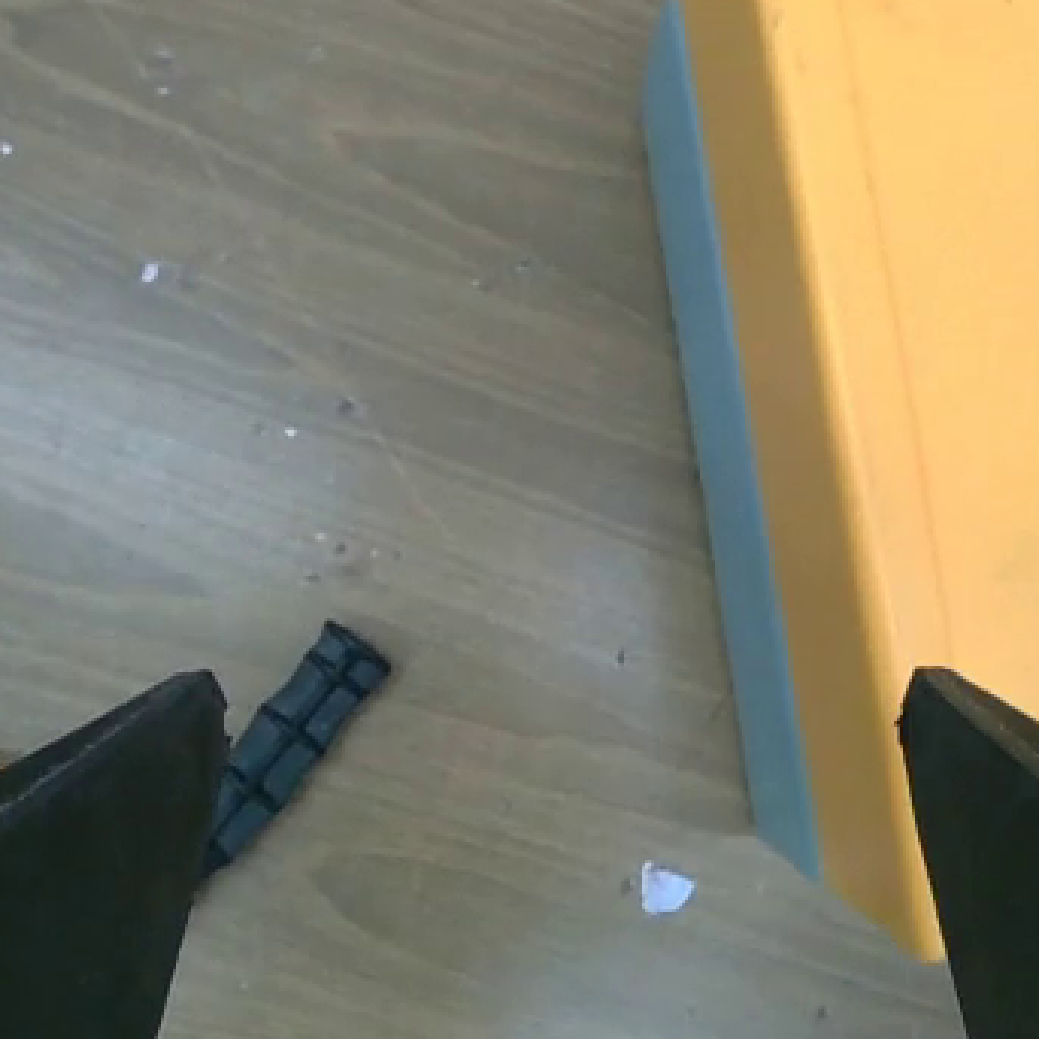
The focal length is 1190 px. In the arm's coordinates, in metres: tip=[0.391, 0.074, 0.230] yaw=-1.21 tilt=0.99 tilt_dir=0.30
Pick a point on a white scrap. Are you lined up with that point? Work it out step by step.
White scrap: at (664, 892)
Where the gripper would land if lowered vertically: (526, 693)
Gap right in the picture ≈ 0.042 m
Gap up in the picture ≈ -0.060 m
Picture right, in the arm's axes = (cos(yaw), sin(yaw)) = (cos(-1.21), sin(-1.21)) = (0.353, -0.936)
Picture up, in the arm's axes = (-sin(yaw), cos(yaw)) = (0.936, 0.353)
Move = gap right * picture right + gap up * picture up = 0.042 * (0.353, -0.936) + (-0.060) * (0.936, 0.353) = (-0.041, -0.060) m
New position = tip + move = (0.391, 0.074) + (-0.041, -0.060) = (0.350, 0.014) m
Distance to move = sqrt((-0.041)^2 + (-0.060)^2) = 0.073 m
Lined up (within 0.02 m)? 0.073 >= 0.02, so no
